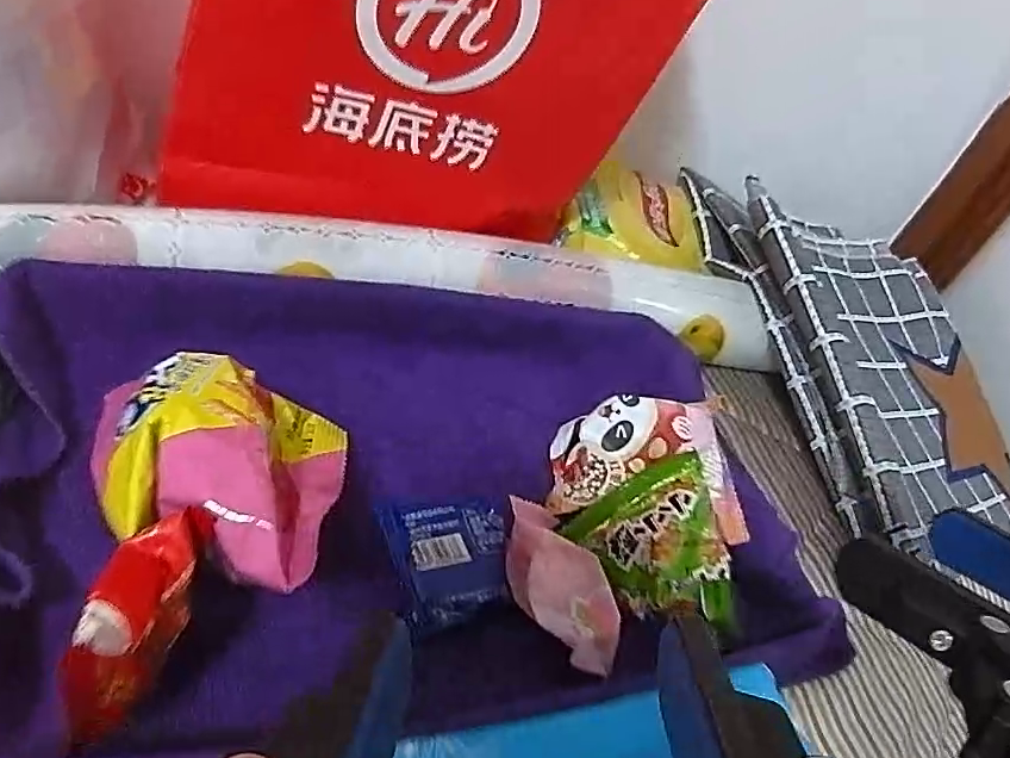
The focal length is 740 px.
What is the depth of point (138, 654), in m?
0.157
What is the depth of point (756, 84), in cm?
49.4
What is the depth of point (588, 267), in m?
0.393
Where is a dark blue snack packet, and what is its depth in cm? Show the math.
Position in the image: (447, 548)
Opposite edges: (437, 503), (470, 617)
Span in the image = sqrt((470 - 437)^2 + (617 - 503)^2) = 119 px
Real span: about 4.5 cm
Distance from the camera = focal length * real span / span in the image = 740 * 4.5 / 119 = 28.0 cm
